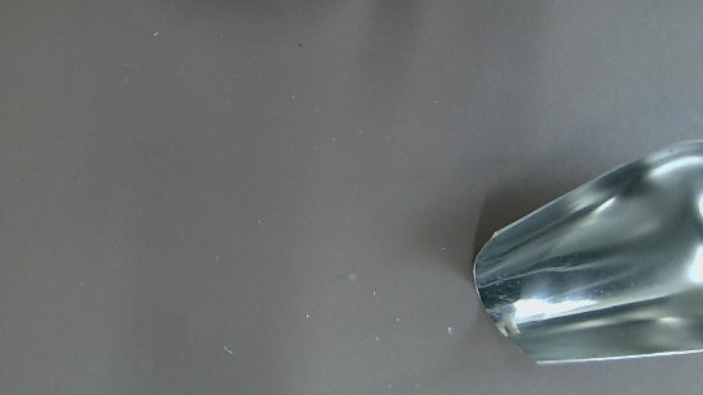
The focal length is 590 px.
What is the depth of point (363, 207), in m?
0.315
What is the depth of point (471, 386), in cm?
31.3
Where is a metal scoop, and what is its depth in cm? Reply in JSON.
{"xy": [601, 256], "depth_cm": 28.5}
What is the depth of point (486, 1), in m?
0.310
